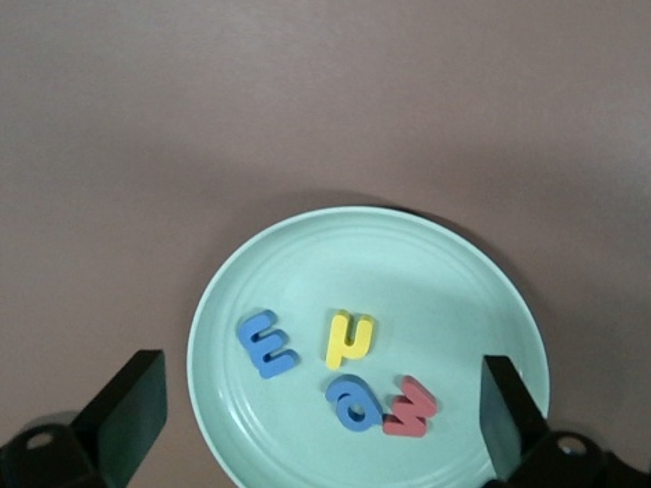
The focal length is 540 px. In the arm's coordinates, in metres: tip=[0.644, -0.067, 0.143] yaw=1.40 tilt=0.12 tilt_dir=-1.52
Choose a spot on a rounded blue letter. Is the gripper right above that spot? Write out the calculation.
Rounded blue letter: at (357, 404)
Going straight down, the gripper lands at: (368, 260)
Error right in the image ≈ -0.008 m
Error up in the image ≈ -0.087 m
Image right, in the arm's axes = (cos(yaw), sin(yaw)) = (cos(1.40), sin(1.40)) = (0.170, 0.985)
Image up, in the arm's axes = (-sin(yaw), cos(yaw)) = (-0.985, 0.170)
Move = error right × image right + error up × image up = -0.008 × (0.170, 0.985) + (-0.087) × (-0.985, 0.170) = (0.084, -0.023) m
Goal = tip + move = (0.644, -0.067) + (0.084, -0.023) = (0.728, -0.090) m
Distance to move = √(0.084² + (-0.023)²) = 0.087 m
Lined up (within 0.02 m)? 0.087 ≥ 0.02, so no
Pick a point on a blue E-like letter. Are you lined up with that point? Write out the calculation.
Blue E-like letter: at (267, 343)
Going straight down, the gripper lands at: (368, 260)
Error right in the image ≈ -0.060 m
Error up in the image ≈ -0.049 m
Image right, in the arm's axes = (cos(yaw), sin(yaw)) = (cos(1.40), sin(1.40)) = (0.170, 0.985)
Image up, in the arm's axes = (-sin(yaw), cos(yaw)) = (-0.985, 0.170)
Move = error right × image right + error up × image up = -0.060 × (0.170, 0.985) + (-0.049) × (-0.985, 0.170) = (0.038, -0.067) m
Goal = tip + move = (0.644, -0.067) + (0.038, -0.067) = (0.682, -0.134) m
Distance to move = √(0.038² + (-0.067)²) = 0.077 m
Lined up (within 0.02 m)? 0.077 ≥ 0.02, so no
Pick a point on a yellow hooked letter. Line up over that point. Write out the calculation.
Yellow hooked letter: at (348, 346)
Going straight down, the gripper lands at: (368, 260)
Error right in the image ≈ -0.011 m
Error up in the image ≈ -0.049 m
Image right, in the arm's axes = (cos(yaw), sin(yaw)) = (cos(1.40), sin(1.40)) = (0.170, 0.985)
Image up, in the arm's axes = (-sin(yaw), cos(yaw)) = (-0.985, 0.170)
Move = error right × image right + error up × image up = -0.011 × (0.170, 0.985) + (-0.049) × (-0.985, 0.170) = (0.046, -0.019) m
Goal = tip + move = (0.644, -0.067) + (0.046, -0.019) = (0.690, -0.086) m
Distance to move = √(0.046² + (-0.019)²) = 0.050 m
Lined up to begin with (within 0.02 m)? 0.050 ≥ 0.02, so no
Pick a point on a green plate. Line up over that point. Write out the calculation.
Green plate: at (465, 271)
Going straight down, the gripper lands at: (368, 260)
Error right in the image ≈ 0.054 m
Error up in the image ≈ -0.005 m
Image right, in the arm's axes = (cos(yaw), sin(yaw)) = (cos(1.40), sin(1.40)) = (0.170, 0.985)
Image up, in the arm's axes = (-sin(yaw), cos(yaw)) = (-0.985, 0.170)
Move = error right × image right + error up × image up = 0.054 × (0.170, 0.985) + (-0.005) × (-0.985, 0.170) = (0.014, 0.052) m
Goal = tip + move = (0.644, -0.067) + (0.014, 0.052) = (0.658, -0.015) m
Distance to move = √(0.014² + 0.052²) = 0.054 m
Lined up to begin with (within 0.02 m)? 0.054 ≥ 0.02, so no
